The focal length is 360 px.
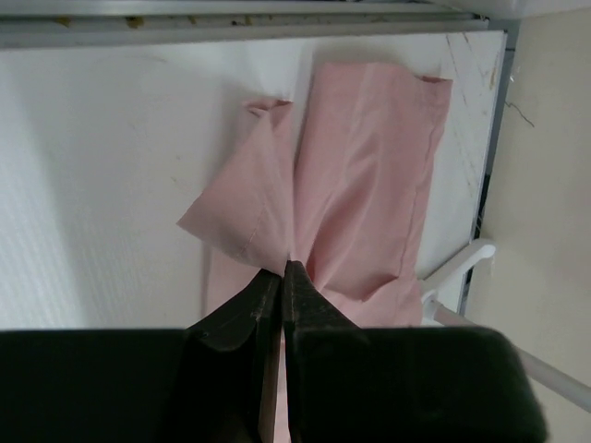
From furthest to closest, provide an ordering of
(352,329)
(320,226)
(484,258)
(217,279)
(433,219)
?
(484,258)
(433,219)
(320,226)
(217,279)
(352,329)

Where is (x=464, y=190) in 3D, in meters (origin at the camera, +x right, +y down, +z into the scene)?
(0.243, -0.053, 0.527)

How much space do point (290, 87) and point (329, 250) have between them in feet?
0.52

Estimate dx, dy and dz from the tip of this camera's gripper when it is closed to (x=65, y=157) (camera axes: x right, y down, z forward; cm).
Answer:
(-13.6, -5.8, 6.8)

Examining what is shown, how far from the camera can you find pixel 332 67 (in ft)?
1.03

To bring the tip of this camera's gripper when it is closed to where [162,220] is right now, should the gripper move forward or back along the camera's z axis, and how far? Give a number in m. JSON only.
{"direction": "forward", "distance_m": 0.117}

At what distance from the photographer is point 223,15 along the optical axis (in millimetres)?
284

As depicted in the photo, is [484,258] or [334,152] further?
[484,258]

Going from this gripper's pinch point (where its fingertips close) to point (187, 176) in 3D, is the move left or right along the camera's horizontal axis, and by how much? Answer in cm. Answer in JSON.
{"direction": "left", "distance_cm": 7.6}

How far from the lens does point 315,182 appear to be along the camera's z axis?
341 mm

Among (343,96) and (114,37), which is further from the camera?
(343,96)

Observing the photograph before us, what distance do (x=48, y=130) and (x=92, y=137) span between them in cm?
2.3

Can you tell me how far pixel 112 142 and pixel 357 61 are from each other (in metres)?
0.22

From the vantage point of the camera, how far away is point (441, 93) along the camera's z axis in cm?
40.2

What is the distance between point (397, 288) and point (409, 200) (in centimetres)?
11.8

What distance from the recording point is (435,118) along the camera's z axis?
418 mm

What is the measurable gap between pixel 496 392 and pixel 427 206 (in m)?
0.46

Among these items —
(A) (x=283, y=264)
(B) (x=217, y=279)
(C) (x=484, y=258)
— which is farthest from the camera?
(C) (x=484, y=258)

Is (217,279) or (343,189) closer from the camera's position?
(217,279)

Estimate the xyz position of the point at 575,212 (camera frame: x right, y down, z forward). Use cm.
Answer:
(36.5, -1.8, 47.0)

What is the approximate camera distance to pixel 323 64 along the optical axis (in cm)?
30.8

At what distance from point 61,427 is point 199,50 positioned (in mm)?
260

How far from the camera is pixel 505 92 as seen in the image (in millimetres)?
500

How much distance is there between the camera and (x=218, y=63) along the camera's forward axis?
0.26 m

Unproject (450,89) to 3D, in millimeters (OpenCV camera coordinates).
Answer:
(170, -153, 401)

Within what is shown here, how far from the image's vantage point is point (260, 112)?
282 millimetres

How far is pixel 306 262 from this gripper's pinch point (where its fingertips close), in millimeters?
207
